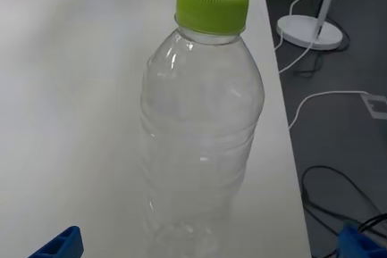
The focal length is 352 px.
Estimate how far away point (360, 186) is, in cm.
137.4
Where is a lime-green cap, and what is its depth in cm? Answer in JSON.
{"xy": [212, 7], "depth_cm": 14.2}
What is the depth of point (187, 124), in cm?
16.7
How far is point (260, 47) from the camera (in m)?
0.572
